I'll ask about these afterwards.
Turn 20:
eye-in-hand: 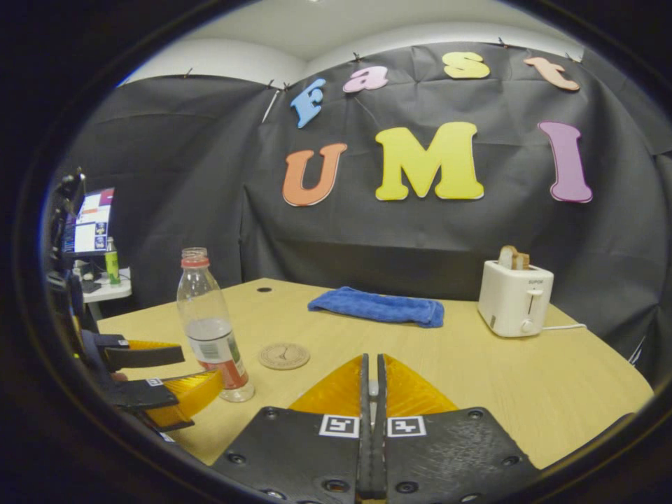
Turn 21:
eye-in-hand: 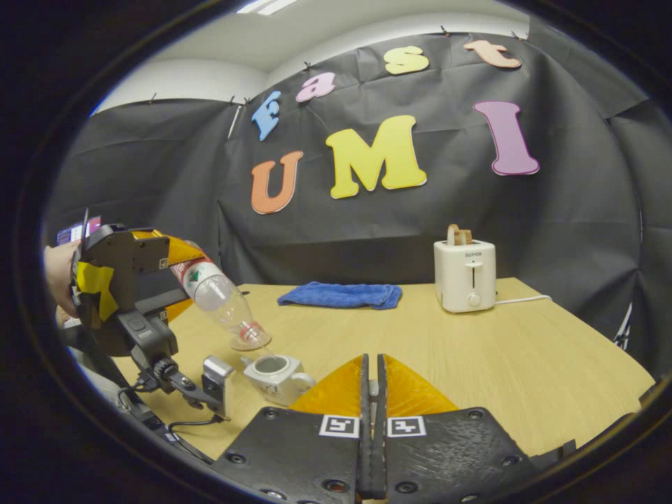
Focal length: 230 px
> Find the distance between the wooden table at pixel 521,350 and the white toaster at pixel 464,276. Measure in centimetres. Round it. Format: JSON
{"value_cm": 21}
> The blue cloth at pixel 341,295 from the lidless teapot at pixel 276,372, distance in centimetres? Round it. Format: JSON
{"value_cm": 43}
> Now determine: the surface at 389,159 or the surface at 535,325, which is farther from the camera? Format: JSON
{"value": "surface at 389,159"}
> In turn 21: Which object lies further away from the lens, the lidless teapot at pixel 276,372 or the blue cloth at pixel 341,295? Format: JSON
{"value": "blue cloth"}
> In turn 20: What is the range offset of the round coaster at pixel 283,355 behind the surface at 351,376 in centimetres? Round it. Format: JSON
{"value_cm": 24}
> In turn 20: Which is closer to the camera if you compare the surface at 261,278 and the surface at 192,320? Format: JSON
{"value": "surface at 192,320"}
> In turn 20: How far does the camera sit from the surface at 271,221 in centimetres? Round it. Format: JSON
{"value_cm": 102}
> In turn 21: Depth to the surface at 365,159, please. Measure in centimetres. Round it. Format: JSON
{"value_cm": 74}
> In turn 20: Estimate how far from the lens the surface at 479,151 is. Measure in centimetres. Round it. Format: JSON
{"value_cm": 52}
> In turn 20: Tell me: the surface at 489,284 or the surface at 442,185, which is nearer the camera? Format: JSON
{"value": "surface at 489,284"}
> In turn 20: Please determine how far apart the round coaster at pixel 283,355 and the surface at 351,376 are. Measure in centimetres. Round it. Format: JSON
{"value_cm": 29}
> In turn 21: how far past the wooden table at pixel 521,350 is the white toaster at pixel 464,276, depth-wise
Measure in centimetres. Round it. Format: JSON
{"value_cm": 18}
